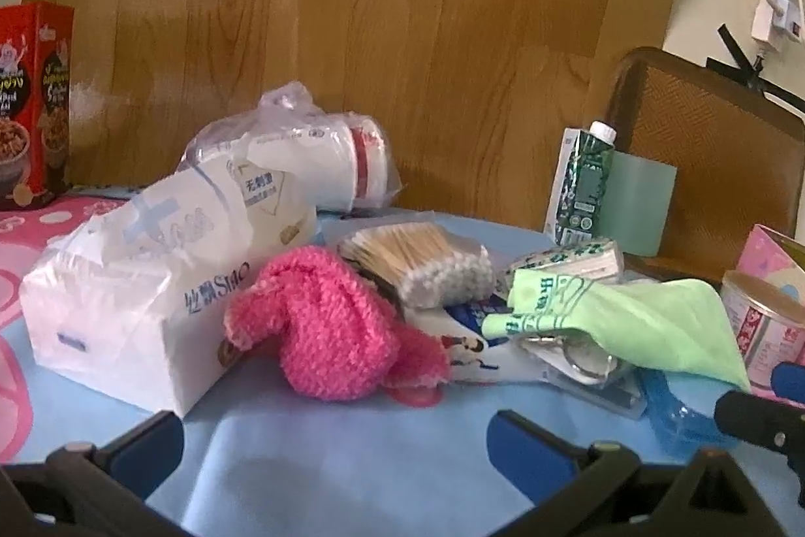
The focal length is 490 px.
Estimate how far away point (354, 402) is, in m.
0.197
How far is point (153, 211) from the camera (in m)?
0.177
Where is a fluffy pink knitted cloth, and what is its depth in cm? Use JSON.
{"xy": [336, 333], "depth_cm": 17.6}
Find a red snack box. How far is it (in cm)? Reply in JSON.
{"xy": [16, 108], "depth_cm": 31.4}
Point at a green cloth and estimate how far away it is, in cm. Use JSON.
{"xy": [637, 321], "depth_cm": 17.0}
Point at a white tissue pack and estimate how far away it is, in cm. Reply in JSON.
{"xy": [147, 303], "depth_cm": 15.3}
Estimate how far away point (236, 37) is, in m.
0.435
